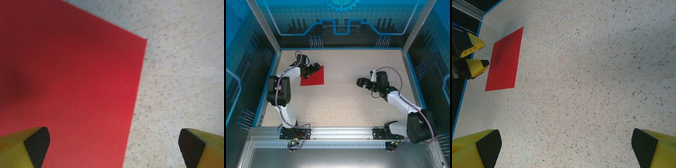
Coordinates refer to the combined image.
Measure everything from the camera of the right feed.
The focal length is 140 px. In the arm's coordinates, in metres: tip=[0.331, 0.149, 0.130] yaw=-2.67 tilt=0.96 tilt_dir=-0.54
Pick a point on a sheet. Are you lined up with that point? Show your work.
Sheet: pixel (504, 63)
Spot straight below the gripper: (620, 132)
Error right in the picture ~ -0.333 m
Error up in the picture ~ 0.208 m
Picture right, in the arm's axes = (cos(yaw), sin(yaw)) = (cos(-2.67), sin(-2.67)) = (-0.891, -0.454)
Picture up, in the arm's axes = (-sin(yaw), cos(yaw)) = (0.454, -0.891)
Move = error right * picture right + error up * picture up = -0.333 * (-0.891, -0.454) + 0.208 * (0.454, -0.891) = (0.391, -0.034) m
Target = tip + move = (0.331, 0.149) + (0.391, -0.034) = (0.722, 0.115) m
Distance to move = sqrt(0.391**2 + (-0.034)**2) = 0.392 m
Lined up (within 0.02 m)? 0.392 >= 0.02, so no
